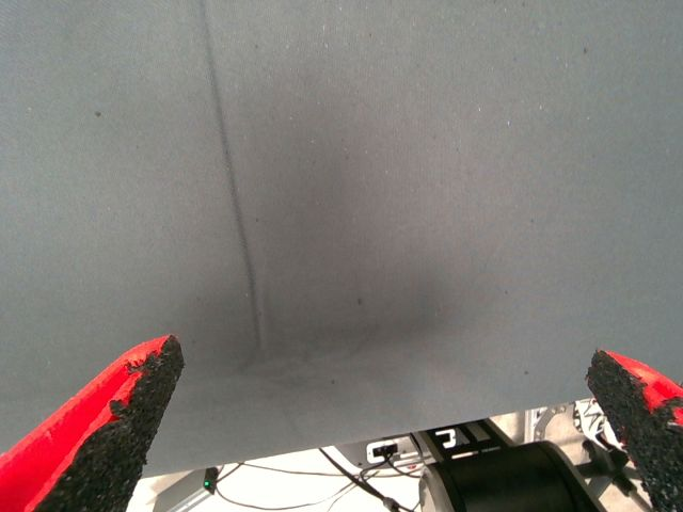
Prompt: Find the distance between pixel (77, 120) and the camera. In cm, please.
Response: 15.0 cm

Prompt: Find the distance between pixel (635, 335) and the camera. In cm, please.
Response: 22.8 cm

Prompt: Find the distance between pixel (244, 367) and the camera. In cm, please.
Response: 19.5 cm

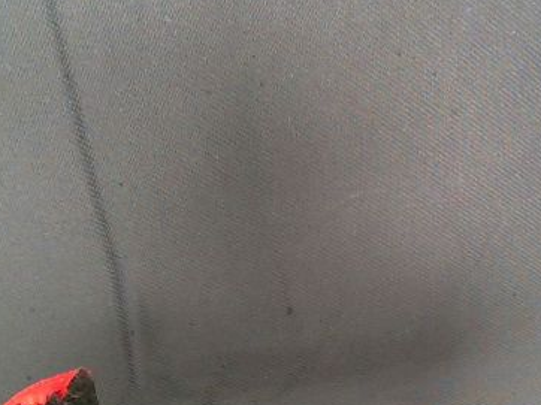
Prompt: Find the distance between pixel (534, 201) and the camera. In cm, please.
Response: 17.3 cm

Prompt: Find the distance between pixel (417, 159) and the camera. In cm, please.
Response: 16.7 cm

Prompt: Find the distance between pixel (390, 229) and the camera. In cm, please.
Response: 17.1 cm

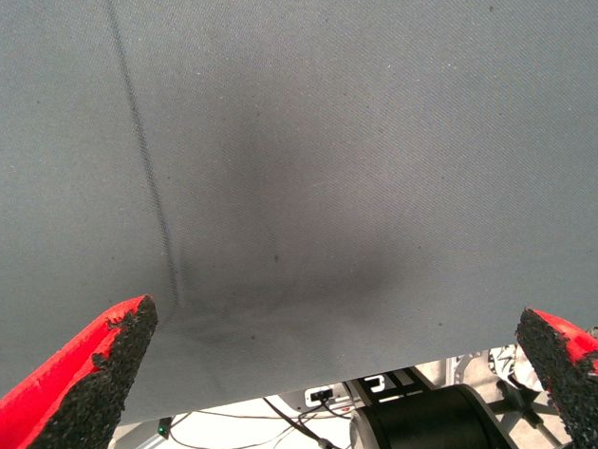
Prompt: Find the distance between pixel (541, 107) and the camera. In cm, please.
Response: 17.6 cm

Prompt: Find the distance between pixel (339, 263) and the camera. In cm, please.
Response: 18.3 cm

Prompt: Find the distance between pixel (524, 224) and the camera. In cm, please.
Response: 19.6 cm

